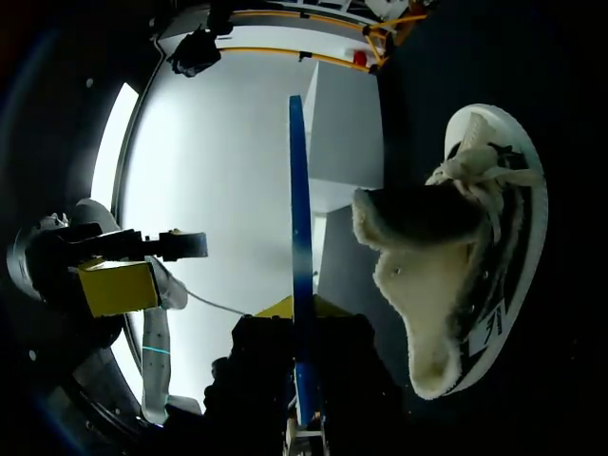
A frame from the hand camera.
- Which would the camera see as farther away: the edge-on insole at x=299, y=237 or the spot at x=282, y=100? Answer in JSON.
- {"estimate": "spot at x=282, y=100"}
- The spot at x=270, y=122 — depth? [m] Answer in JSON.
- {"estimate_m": 1.50}
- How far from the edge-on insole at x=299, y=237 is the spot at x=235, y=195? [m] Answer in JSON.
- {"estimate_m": 1.53}
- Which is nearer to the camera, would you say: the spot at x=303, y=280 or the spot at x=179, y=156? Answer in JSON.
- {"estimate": "spot at x=303, y=280"}
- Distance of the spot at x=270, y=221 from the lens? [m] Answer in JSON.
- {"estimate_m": 1.54}
